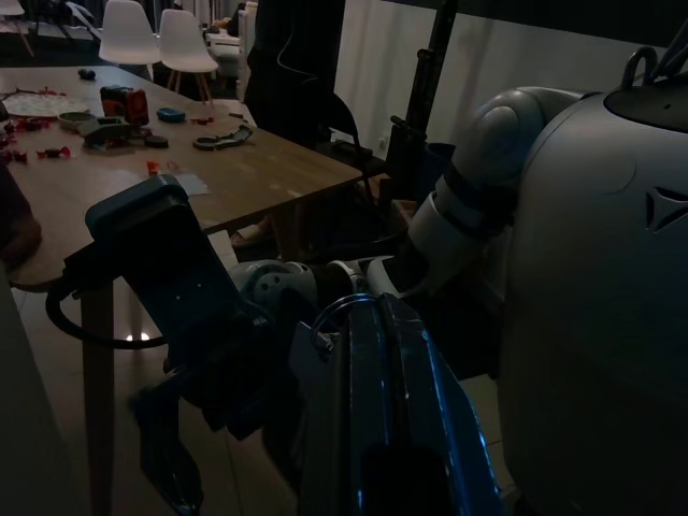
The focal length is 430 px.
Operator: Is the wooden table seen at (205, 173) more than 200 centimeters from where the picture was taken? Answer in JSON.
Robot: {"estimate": false}
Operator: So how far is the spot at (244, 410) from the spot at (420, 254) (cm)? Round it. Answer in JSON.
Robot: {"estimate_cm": 24}
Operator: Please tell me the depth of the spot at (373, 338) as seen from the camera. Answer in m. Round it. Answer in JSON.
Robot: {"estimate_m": 0.08}
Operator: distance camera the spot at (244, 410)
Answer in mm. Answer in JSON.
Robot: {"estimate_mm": 207}
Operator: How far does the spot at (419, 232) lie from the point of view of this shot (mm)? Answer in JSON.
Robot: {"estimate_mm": 399}
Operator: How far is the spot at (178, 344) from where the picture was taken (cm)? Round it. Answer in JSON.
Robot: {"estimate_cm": 21}
